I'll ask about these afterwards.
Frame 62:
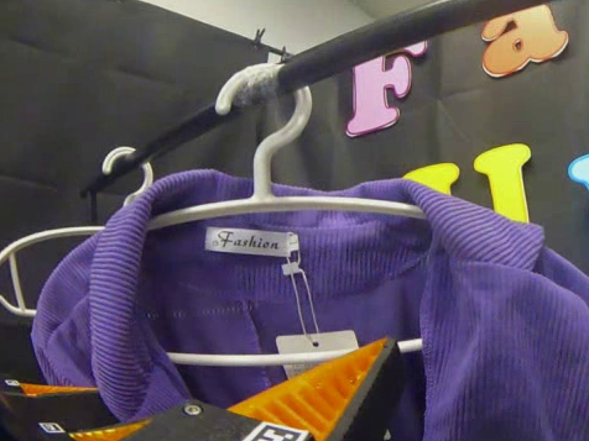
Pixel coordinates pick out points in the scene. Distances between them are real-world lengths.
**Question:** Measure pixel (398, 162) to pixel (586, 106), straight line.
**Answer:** 448 mm

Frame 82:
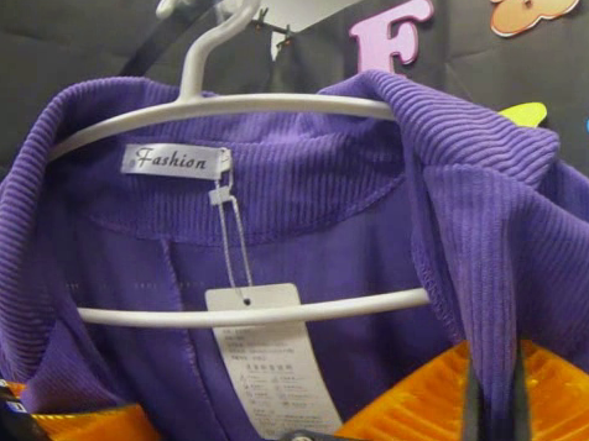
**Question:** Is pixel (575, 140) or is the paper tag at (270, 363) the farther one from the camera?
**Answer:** Pixel (575, 140)

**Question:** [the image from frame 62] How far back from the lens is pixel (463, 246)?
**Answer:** 187 mm

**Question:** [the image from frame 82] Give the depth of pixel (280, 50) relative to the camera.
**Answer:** 1322 mm

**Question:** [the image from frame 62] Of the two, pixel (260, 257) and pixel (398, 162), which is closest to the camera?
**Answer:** Pixel (260, 257)

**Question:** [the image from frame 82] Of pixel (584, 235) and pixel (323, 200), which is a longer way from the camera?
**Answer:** Pixel (323, 200)

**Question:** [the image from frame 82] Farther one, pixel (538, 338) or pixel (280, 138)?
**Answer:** Pixel (280, 138)

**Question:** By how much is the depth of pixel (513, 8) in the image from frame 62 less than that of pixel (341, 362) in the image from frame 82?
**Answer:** 45 mm

